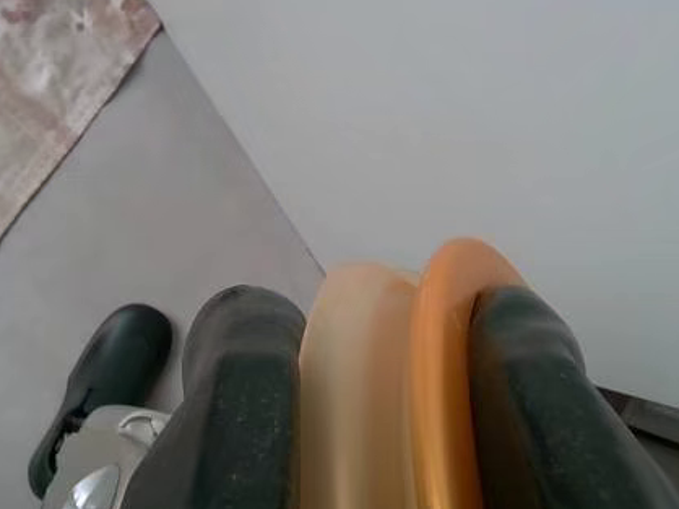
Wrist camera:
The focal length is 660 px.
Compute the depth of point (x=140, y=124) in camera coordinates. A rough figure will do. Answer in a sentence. Looking through the camera, point (x=140, y=124) is about 24 inches away.
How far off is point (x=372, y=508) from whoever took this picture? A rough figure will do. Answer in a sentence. Looking through the camera, point (x=372, y=508) is about 3 inches away.
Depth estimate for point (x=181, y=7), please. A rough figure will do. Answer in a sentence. Relative to the camera, point (x=181, y=7) sits at a depth of 22 inches.
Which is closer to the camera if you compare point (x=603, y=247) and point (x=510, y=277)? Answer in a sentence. Checking point (x=603, y=247) against point (x=510, y=277), the one with less depth is point (x=510, y=277).
